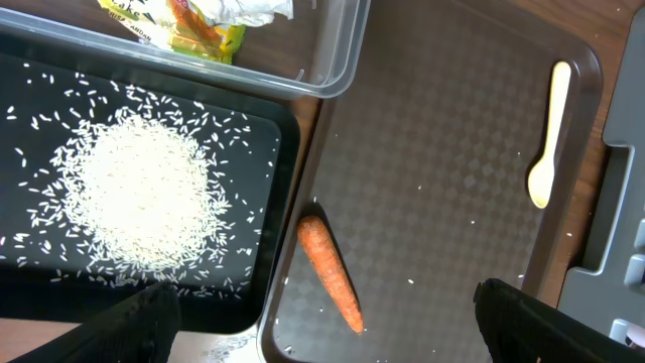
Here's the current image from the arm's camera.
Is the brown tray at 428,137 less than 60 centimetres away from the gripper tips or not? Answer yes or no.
Yes
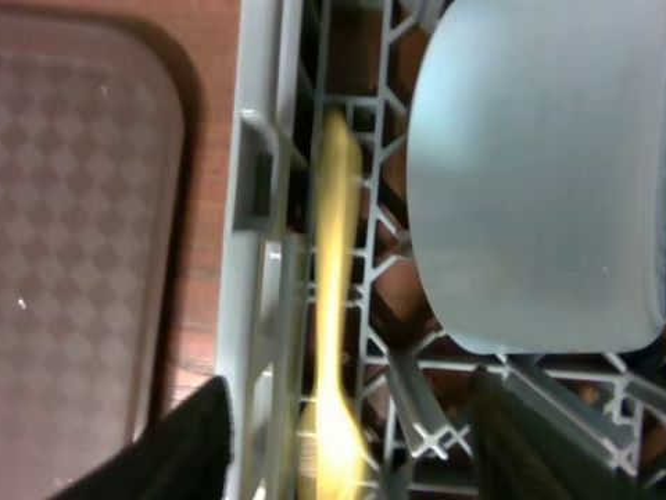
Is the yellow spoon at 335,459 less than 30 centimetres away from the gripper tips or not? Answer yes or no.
Yes
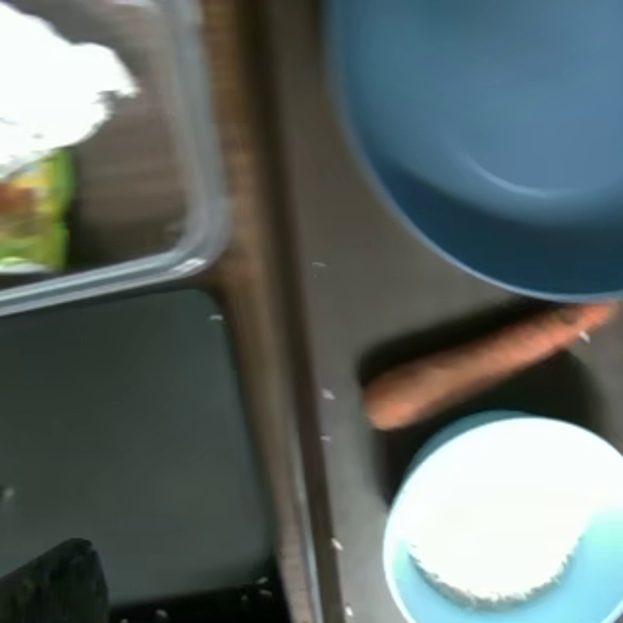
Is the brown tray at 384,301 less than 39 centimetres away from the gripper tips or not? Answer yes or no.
Yes
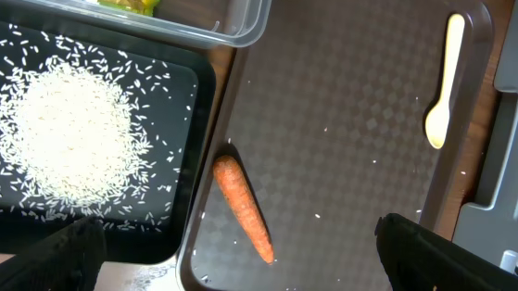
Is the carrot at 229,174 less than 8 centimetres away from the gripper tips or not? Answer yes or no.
No
